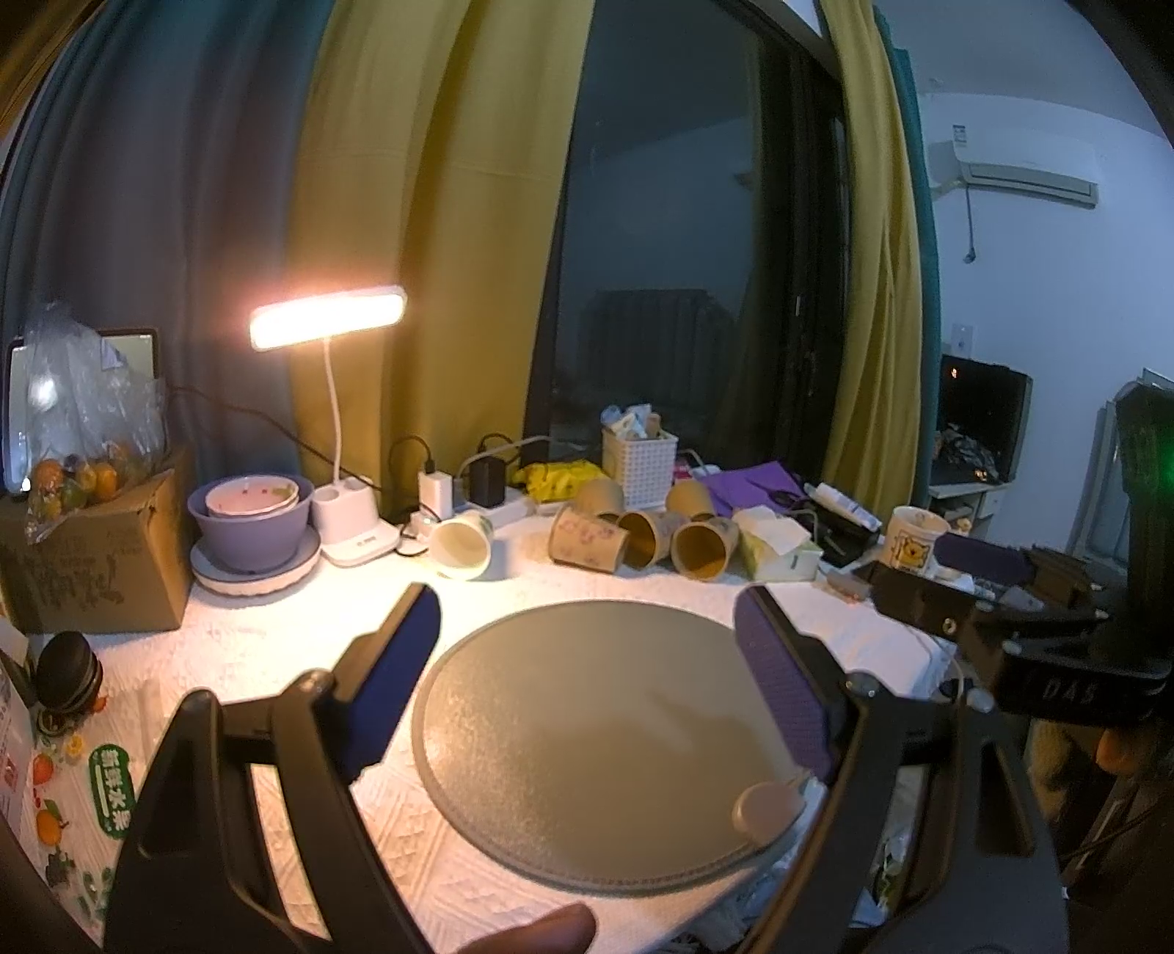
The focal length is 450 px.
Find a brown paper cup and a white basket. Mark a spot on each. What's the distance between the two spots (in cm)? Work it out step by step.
Brown paper cup: pixel (580, 541), depth ≈ 51.6 cm
White basket: pixel (637, 465), depth ≈ 70.0 cm
Gap in the image plane ≈ 12.7 cm
Depth gap = 70.0 − 51.6 = 18.4 cm
Distance = √(gap in the image plane² + depth gap²) = √(12.7² + 18.4²) = 22.4 cm
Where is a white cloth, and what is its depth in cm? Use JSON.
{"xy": [234, 647], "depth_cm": 29.7}
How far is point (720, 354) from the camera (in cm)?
113.7
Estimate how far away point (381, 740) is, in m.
0.078
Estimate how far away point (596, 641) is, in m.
0.400
